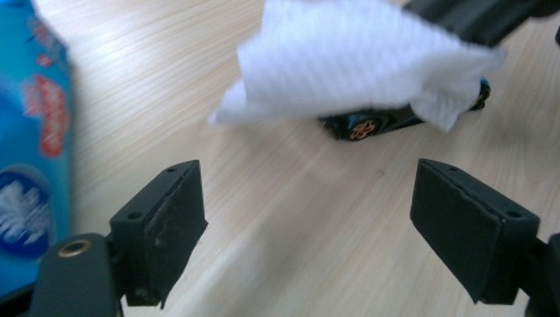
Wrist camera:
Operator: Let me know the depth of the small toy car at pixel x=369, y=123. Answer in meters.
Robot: 0.176 meters or so.
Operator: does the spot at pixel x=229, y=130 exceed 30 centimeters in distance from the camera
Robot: No.
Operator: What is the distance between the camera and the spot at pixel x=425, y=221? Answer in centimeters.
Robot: Approximately 7.7 centimeters.
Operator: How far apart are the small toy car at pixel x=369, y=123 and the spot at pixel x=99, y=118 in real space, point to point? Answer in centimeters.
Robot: Just about 16.8 centimeters.
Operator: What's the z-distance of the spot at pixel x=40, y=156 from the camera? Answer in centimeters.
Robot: 12.1 centimeters from the camera.
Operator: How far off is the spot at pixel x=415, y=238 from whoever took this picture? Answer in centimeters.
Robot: About 15.3 centimeters.
